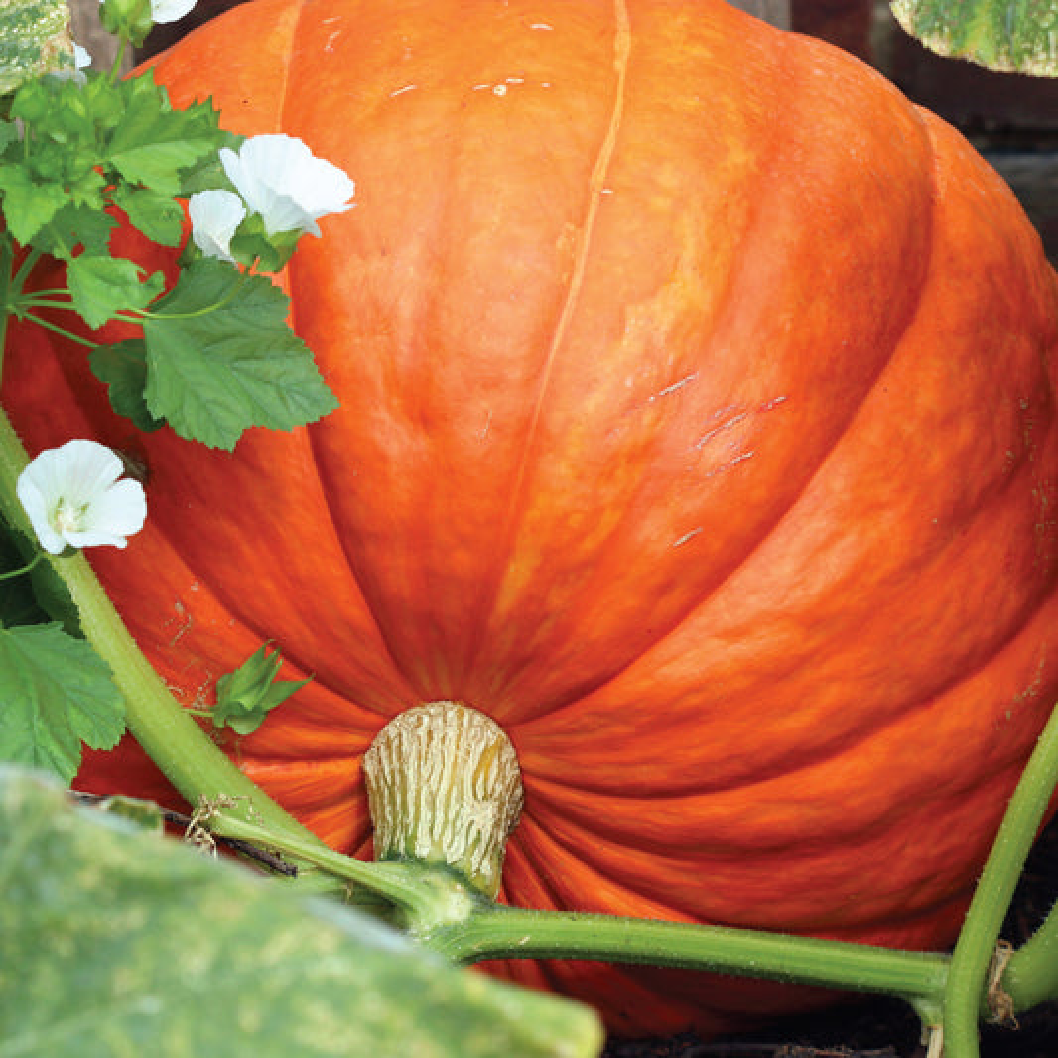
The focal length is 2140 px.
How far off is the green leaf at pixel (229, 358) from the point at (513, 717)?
roughly 23.7 centimetres
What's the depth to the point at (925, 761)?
roughly 102.2 centimetres
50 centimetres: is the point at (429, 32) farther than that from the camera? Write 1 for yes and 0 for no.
1
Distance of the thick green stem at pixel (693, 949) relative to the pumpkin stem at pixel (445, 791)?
roughly 13.9 centimetres
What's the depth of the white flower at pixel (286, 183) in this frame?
roughly 89.3 centimetres
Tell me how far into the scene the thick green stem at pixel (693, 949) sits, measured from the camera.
roughly 96.1 centimetres
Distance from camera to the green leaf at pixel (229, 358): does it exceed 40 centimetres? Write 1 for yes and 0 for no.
1
